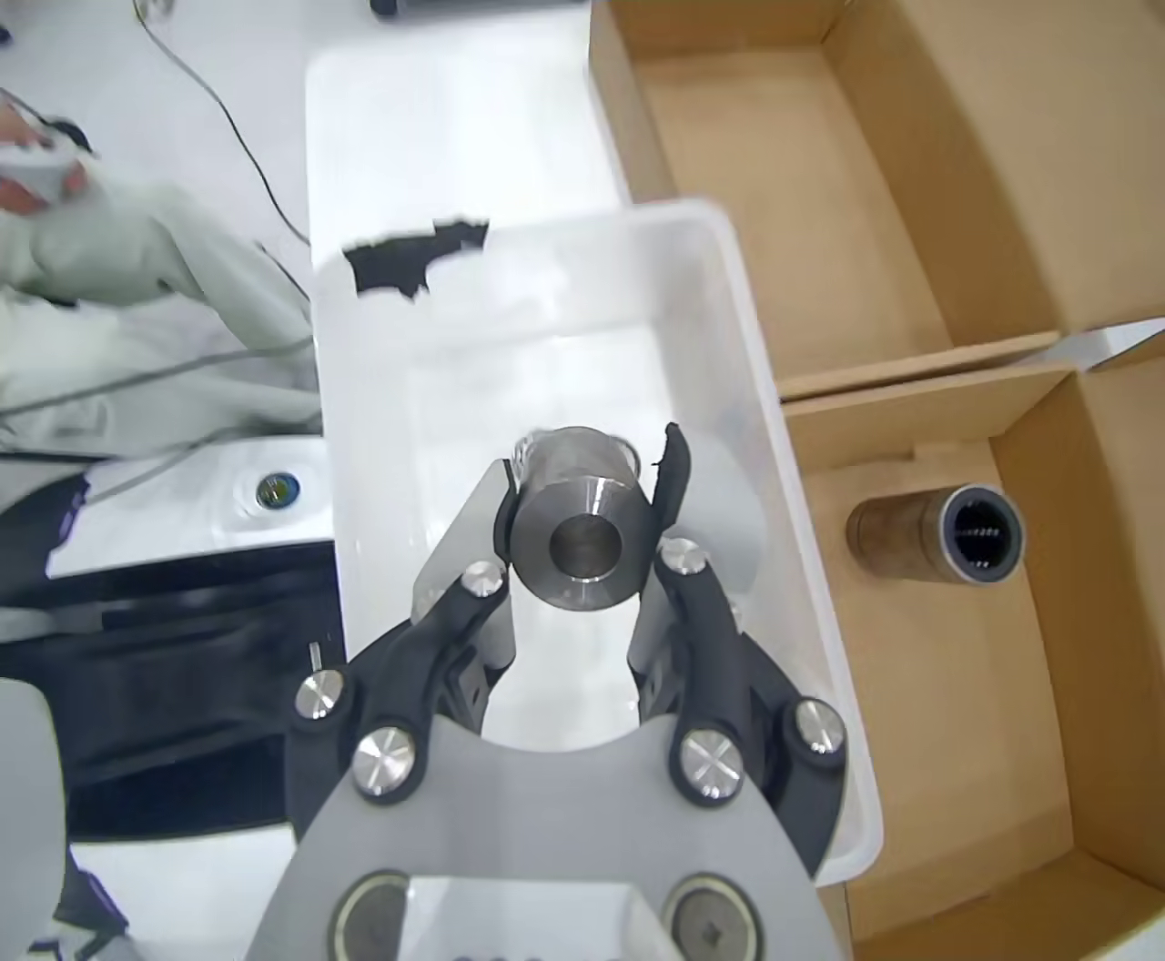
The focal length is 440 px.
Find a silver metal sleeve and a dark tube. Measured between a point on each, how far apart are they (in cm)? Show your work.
Silver metal sleeve: at (575, 535), depth ~ 10.5 cm
Dark tube: at (936, 541), depth ~ 19.9 cm
Gap in the image plane ~ 17.9 cm
Depth gap = 19.9 - 10.5 = 9.4 cm
Straight-line distance = sqrt(gap in the image plane**2 + depth gap**2) = sqrt(17.9**2 + 9.4**2) = 20.2 cm
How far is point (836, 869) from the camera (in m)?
0.15
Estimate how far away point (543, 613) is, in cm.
26.0
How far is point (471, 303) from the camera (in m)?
0.24
